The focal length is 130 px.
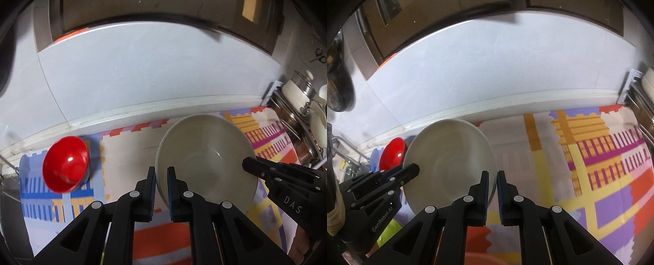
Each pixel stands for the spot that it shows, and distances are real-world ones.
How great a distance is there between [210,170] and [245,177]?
0.049 meters

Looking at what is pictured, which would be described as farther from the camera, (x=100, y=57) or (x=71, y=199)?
(x=71, y=199)

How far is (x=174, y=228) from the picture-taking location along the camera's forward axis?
0.179m

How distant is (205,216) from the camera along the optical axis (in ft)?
0.181

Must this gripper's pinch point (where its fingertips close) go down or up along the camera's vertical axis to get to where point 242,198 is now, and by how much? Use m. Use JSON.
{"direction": "down", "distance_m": 0.040}

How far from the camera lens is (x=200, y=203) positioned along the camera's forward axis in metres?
0.066

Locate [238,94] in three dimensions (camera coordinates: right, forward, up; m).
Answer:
(0.255, 0.346, 0.148)

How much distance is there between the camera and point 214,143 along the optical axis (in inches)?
6.12

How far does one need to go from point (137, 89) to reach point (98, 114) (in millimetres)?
103

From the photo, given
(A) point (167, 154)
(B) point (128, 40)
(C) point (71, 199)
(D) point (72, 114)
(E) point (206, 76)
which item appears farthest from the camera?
(E) point (206, 76)

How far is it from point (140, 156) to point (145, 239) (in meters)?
0.167

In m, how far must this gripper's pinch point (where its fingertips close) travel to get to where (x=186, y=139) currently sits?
0.048

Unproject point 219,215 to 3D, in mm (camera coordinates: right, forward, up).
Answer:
(35, 61, -47)

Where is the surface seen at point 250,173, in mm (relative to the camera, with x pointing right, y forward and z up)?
(106, 118, -41)

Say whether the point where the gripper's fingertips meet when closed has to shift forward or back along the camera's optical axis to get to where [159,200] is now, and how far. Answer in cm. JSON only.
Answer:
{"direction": "forward", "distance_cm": 7.8}

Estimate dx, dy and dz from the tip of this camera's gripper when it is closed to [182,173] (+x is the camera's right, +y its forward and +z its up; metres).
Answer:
(0.024, 0.012, -0.006)

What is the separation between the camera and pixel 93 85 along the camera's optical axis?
7.73 inches

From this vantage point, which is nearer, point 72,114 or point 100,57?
point 100,57

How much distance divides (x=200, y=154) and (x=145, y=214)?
110mm

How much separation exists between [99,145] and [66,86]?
14.9 cm

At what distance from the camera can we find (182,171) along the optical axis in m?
0.143

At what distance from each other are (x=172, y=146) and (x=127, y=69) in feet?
0.542

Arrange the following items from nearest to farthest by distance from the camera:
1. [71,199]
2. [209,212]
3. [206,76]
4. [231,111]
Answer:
[209,212] → [71,199] → [206,76] → [231,111]

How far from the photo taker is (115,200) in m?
0.201

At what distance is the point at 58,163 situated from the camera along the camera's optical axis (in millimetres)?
194

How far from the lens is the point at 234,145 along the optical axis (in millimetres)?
143

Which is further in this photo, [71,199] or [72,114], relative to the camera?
[72,114]
